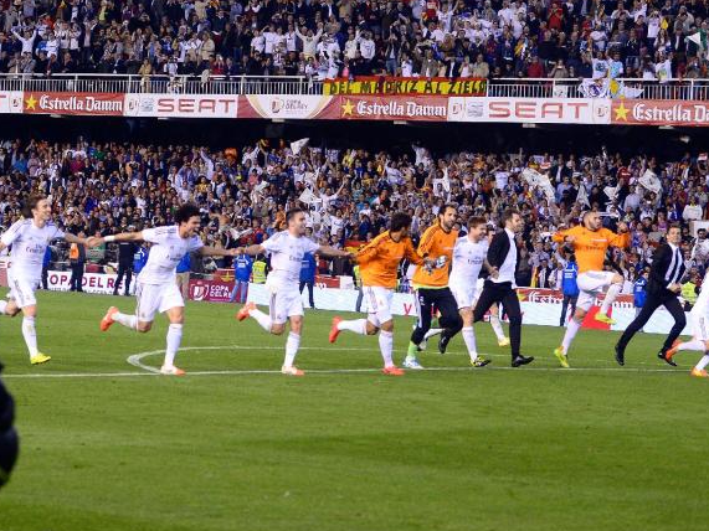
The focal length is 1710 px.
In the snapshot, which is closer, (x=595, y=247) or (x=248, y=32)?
(x=595, y=247)

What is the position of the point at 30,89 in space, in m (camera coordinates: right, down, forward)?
(-10.08, -5.47, 53.08)

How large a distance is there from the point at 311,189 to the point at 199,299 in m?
6.14

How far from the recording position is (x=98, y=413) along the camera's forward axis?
1695 cm

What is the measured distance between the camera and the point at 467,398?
786 inches

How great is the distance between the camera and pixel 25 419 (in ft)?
53.0

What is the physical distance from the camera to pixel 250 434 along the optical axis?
15.7 meters

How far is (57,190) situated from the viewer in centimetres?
5383

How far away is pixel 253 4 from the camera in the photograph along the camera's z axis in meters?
51.8

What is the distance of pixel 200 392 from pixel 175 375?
2.04 meters

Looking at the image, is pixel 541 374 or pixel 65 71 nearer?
pixel 541 374

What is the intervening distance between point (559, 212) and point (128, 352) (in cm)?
2176

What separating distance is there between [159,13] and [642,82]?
643 inches

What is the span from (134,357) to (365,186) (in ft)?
82.3

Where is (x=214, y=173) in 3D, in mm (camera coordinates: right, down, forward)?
(-4285, -2826, 52279)

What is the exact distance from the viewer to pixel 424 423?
673 inches

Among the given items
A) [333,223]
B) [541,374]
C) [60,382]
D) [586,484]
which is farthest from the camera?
[333,223]

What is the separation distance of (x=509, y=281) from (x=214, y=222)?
23346mm

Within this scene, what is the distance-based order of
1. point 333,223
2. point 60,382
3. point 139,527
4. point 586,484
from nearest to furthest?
point 139,527, point 586,484, point 60,382, point 333,223

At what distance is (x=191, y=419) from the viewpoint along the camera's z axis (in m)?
16.7

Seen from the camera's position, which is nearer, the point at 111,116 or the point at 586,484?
the point at 586,484

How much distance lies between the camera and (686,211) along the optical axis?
44.2 meters

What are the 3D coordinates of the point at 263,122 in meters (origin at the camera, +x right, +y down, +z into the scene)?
(-2.84, -4.50, 53.76)
